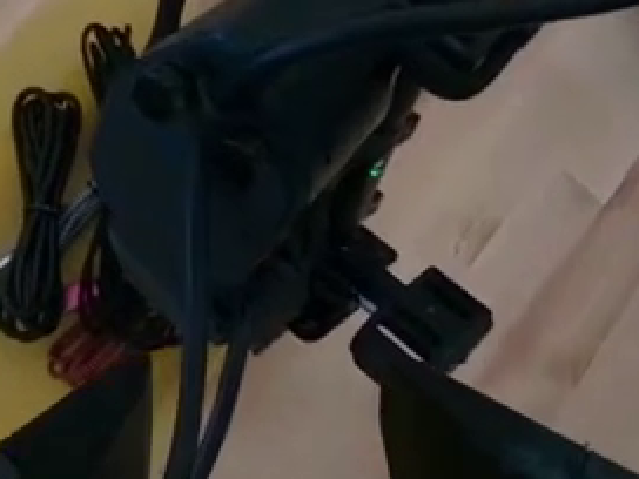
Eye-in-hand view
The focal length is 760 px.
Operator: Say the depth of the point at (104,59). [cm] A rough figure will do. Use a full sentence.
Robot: In camera coordinates, the point at (104,59) has a depth of 42 cm.
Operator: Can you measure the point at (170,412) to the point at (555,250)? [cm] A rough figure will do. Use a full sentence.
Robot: The vector from the point at (170,412) to the point at (555,250) has a length of 26 cm.
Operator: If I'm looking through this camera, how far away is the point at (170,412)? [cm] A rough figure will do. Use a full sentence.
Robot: Relative to the camera, the point at (170,412) sits at a depth of 40 cm.
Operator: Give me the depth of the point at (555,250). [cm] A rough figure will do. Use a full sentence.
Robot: The distance between the lens and the point at (555,250) is 50 cm.
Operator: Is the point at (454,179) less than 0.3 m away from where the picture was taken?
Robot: No
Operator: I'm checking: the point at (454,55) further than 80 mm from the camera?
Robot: Yes
